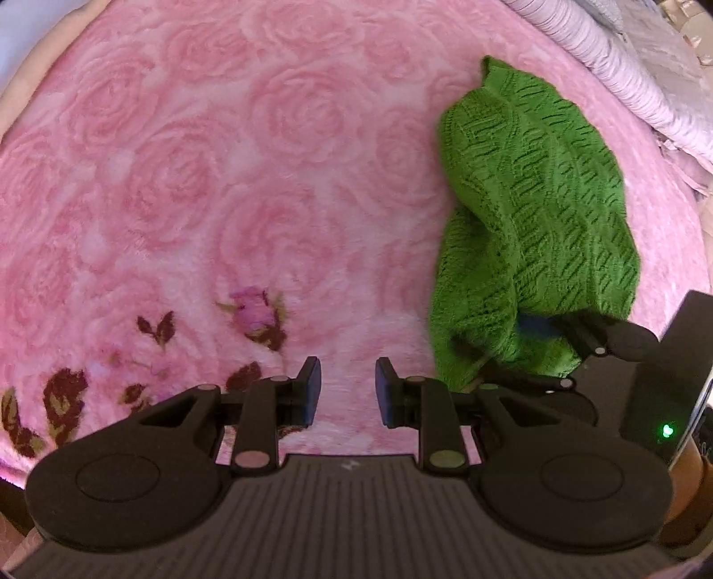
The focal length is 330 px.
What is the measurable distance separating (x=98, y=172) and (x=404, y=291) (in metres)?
0.271

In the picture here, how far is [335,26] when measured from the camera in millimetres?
293

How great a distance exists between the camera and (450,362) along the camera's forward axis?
0.820ft

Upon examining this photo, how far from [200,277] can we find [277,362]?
80 mm

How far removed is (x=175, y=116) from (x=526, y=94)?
0.408 meters

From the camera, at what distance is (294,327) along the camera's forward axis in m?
0.231

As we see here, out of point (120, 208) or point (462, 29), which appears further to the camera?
point (462, 29)

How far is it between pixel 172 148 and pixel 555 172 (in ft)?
1.301

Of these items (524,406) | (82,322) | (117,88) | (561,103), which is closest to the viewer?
(524,406)

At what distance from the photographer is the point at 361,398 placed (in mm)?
239

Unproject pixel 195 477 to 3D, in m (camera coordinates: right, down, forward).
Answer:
(-0.030, 0.037, 0.050)

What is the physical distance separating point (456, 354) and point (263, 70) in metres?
0.305

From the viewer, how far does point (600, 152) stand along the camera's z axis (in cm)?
39.0

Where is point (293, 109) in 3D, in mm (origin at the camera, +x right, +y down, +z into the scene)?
(-52, -154, 258)

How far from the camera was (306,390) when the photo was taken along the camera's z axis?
10.3 centimetres

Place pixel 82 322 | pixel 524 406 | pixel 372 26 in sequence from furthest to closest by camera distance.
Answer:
pixel 372 26 > pixel 82 322 > pixel 524 406

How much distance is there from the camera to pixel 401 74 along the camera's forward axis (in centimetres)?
30.9

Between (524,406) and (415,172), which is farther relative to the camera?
(415,172)

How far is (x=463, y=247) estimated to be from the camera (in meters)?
0.262

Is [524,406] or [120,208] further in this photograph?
[120,208]

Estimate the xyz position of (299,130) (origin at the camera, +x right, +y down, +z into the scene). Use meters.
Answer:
(-0.045, -0.131, 0.257)

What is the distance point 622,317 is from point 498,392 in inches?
15.19

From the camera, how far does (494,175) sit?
289 millimetres
